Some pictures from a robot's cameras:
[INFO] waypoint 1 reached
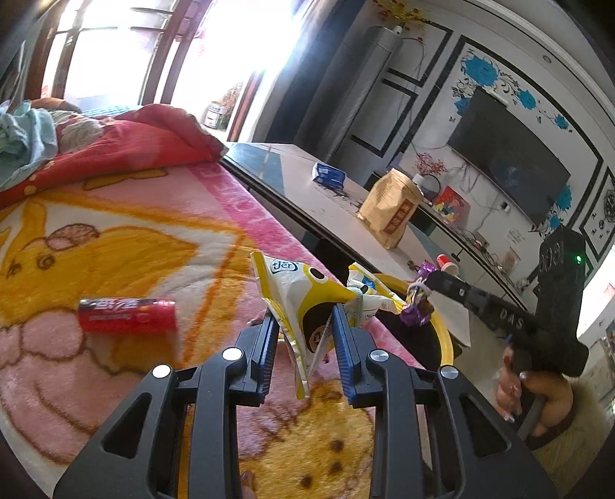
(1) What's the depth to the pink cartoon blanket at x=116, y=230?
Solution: 22.1 centimeters
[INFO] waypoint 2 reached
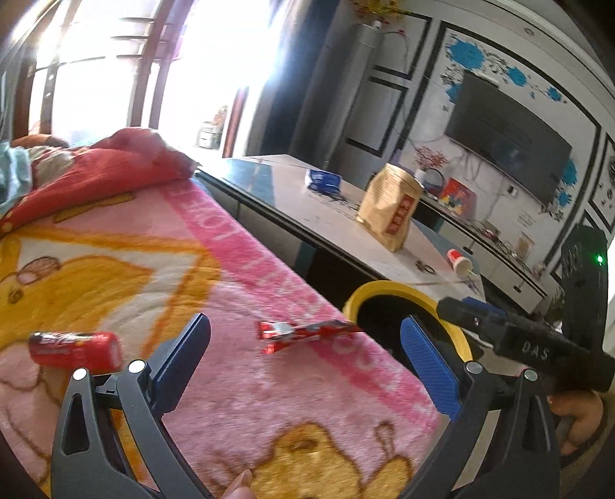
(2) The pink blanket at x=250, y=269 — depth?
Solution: 28.2 centimeters
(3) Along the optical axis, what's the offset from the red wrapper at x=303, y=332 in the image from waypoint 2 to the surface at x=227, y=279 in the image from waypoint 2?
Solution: 4.5 centimeters
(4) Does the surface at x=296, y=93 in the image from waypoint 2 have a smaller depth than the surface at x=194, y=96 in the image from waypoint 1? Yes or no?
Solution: Yes
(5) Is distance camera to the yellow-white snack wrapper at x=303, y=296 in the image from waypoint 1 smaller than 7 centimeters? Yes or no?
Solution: No
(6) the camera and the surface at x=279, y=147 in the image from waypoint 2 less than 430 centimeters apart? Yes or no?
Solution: Yes
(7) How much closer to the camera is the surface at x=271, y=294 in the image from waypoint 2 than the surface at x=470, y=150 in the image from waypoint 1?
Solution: 136.4 centimeters
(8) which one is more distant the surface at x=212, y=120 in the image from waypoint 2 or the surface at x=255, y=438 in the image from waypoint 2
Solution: The surface at x=212, y=120 in the image from waypoint 2
